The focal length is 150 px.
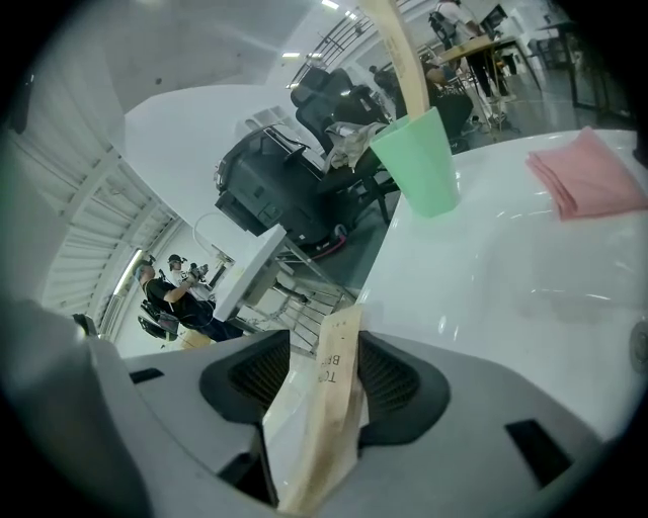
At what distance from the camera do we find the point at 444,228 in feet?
0.40

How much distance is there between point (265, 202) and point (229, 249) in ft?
1.80

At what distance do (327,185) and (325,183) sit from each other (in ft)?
0.14

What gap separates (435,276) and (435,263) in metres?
0.01

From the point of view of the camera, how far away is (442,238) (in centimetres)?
11.9

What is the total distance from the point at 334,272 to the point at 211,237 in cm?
107.8

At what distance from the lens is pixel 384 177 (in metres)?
1.08

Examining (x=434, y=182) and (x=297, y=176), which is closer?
(x=434, y=182)

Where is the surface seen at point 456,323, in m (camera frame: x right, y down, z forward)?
(0.086, 0.043, 0.076)

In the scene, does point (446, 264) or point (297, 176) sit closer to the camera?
point (446, 264)

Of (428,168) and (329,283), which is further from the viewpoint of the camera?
(329,283)

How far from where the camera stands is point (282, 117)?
2206 mm

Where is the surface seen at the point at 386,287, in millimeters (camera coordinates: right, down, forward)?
(58, 29, 134)

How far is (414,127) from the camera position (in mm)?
83

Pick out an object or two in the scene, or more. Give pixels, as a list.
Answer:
- box [327, 400]

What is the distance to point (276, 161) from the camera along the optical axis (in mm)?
939

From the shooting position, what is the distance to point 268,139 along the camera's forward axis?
912 mm

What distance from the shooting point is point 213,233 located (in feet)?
3.75
